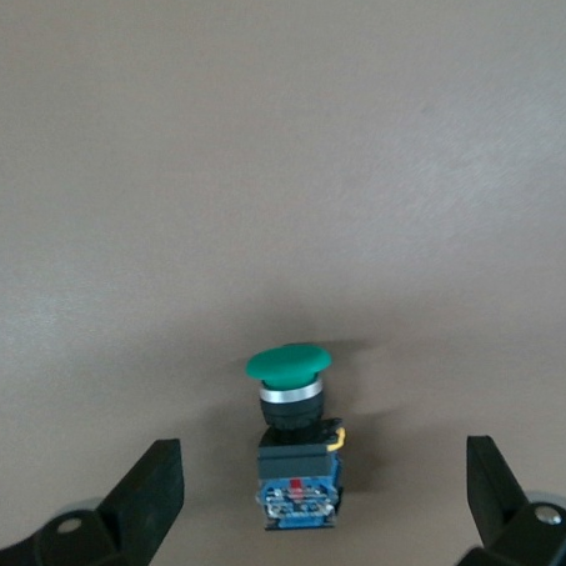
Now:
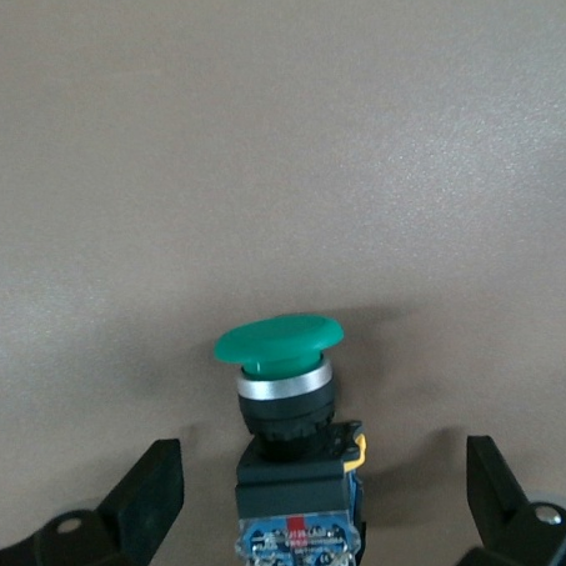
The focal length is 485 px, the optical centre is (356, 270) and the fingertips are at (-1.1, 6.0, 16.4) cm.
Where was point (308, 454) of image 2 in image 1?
[305, 438]
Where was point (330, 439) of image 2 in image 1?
[320, 429]
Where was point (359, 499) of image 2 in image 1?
[338, 470]
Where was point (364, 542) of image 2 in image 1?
[340, 498]
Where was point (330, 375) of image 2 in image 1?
[321, 387]
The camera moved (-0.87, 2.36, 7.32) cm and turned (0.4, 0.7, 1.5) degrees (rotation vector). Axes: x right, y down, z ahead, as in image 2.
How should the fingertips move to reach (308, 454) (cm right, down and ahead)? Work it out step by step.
Match in image 1: (305, 438)
Lens distortion: small, but there's too little parallax to triangulate reliably
Estimated depth ≈ 14.2 cm
Right of the camera = (x - centre x) × depth / focal length = (308 - 356) × 14.2 / 485 = -1.4 cm
Down from the camera = (y - centre y) × depth / focal length = (454 - 270) × 14.2 / 485 = 5.4 cm
Offset = (right, down, depth) - fingertips = (-1.4, 5.4, 14.2) - (-1.1, 6.0, 16.4) = (-0.3, -0.6, -2.2) cm
Between the fingers? yes
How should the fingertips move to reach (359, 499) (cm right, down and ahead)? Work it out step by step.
Match in image 1: (338, 470)
Lens distortion: small, but there's too little parallax to triangulate reliably
Estimated depth ≈ 15.2 cm
Right of the camera = (x - centre x) × depth / focal length = (359 - 356) × 15.2 / 485 = 0.1 cm
Down from the camera = (y - centre y) × depth / focal length = (499 - 270) × 15.2 / 485 = 7.2 cm
Offset = (right, down, depth) - fingertips = (0.1, 7.2, 15.2) - (-1.1, 6.0, 16.4) = (1.2, 1.2, -1.2) cm
Between the fingers? maybe
